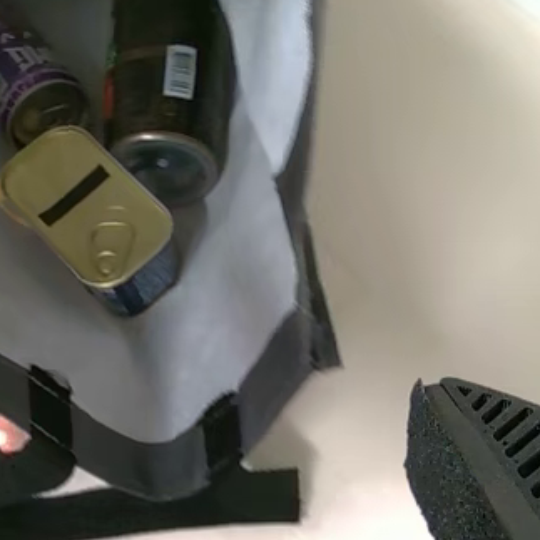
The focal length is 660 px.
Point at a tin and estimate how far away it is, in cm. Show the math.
Location: (91, 209)
Edges: (22, 147), (168, 287)
Span in the image = √((168 − 22)² + (287 − 147)²) = 202 px
True span ≈ 11.0 cm
Depth = focal length × true span / span in the image = 660 × 11.0 / 202 = 35.9 cm
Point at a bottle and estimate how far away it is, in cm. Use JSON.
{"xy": [173, 66], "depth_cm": 34.7}
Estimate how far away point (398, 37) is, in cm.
41.2
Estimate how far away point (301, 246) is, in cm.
24.7
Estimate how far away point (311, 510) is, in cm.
31.3
